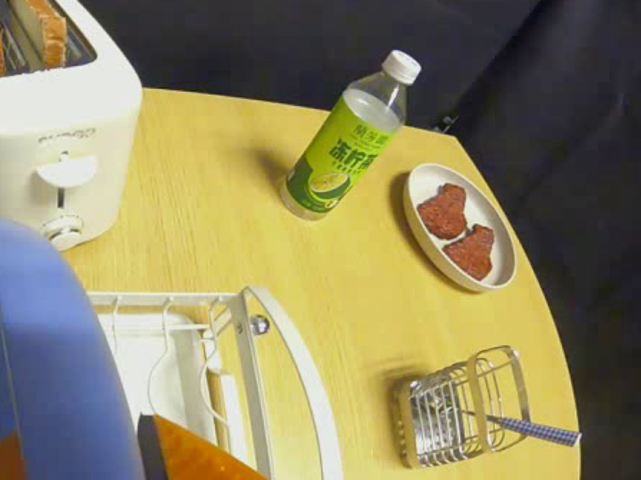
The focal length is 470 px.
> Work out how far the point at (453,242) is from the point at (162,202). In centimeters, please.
37.6 centimetres.
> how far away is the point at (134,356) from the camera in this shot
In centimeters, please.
30.7 centimetres.
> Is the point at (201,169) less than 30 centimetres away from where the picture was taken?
Nope.
